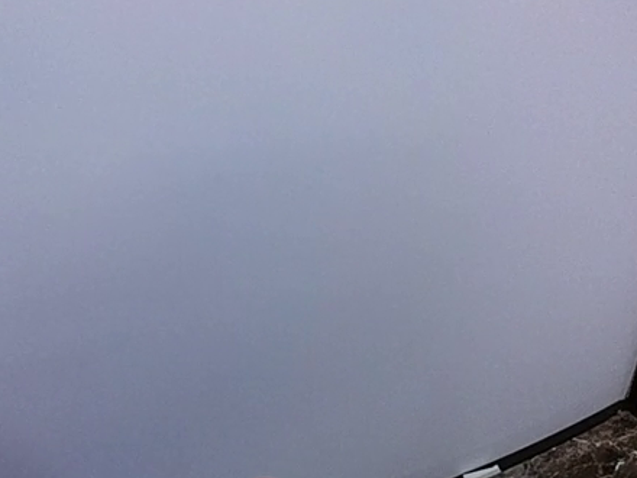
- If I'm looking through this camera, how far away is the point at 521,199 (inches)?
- 21.8 in
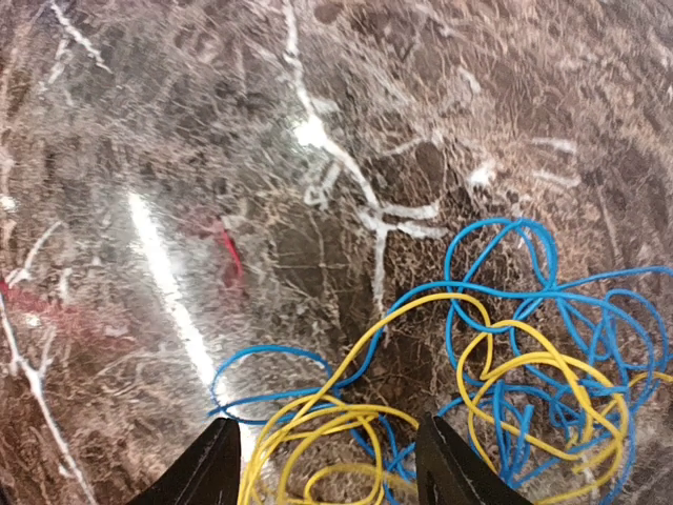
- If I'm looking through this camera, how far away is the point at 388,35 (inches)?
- 5.9 in
